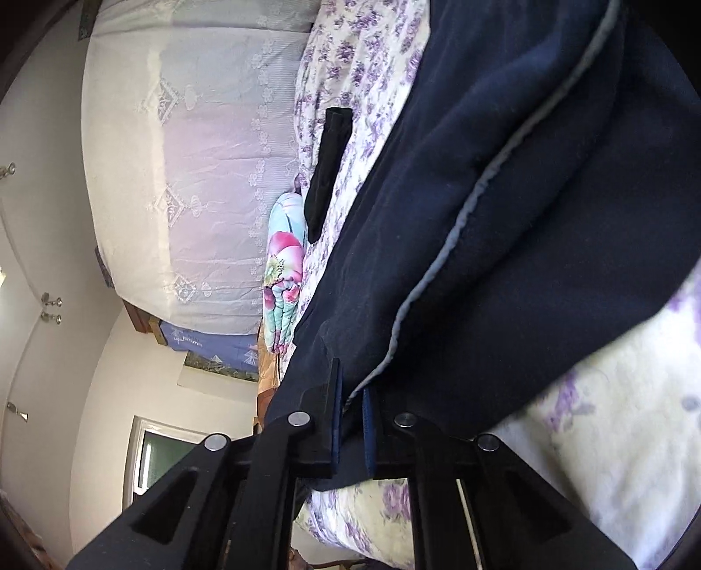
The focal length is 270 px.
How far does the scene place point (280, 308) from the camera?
2.580 feet

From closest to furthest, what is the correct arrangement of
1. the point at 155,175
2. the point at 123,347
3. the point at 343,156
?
the point at 343,156 < the point at 155,175 < the point at 123,347

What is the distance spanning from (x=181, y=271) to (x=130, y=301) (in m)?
0.66

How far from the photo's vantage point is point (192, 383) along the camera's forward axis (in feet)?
5.84

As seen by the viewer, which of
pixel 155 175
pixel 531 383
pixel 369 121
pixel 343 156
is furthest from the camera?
pixel 155 175

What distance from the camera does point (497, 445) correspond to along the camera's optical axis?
0.06 m

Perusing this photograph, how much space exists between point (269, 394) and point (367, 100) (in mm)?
960

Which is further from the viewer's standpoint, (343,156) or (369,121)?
(343,156)

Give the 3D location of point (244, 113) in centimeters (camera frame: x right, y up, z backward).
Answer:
(-34.8, 59.6, -66.4)

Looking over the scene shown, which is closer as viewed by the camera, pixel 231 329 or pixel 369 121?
pixel 369 121

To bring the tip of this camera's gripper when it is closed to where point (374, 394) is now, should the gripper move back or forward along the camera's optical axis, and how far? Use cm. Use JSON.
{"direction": "back", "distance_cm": 3.4}

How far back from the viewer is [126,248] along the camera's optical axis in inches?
39.99

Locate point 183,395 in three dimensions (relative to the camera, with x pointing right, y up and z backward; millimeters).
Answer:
(-1309, -750, -1692)

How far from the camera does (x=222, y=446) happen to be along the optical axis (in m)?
0.06

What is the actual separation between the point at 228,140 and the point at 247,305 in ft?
2.76

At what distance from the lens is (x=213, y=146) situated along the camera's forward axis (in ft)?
2.44

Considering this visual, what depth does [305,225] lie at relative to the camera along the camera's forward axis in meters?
0.86

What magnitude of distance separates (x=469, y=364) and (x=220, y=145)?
999 millimetres

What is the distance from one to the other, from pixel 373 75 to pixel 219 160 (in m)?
0.70

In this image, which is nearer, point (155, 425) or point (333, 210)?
point (333, 210)

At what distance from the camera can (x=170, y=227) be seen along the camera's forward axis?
952 mm

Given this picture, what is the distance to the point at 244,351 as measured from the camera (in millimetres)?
1737

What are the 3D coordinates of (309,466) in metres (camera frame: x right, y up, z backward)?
(-0.012, -0.047, -0.064)

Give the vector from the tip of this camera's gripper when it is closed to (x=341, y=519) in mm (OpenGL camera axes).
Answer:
(-12, -168, -58)

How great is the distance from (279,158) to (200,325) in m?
1.05

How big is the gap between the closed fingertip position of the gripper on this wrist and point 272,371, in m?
0.96

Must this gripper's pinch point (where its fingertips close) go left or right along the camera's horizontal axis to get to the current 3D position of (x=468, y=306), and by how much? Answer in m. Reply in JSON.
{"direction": "right", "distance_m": 0.042}
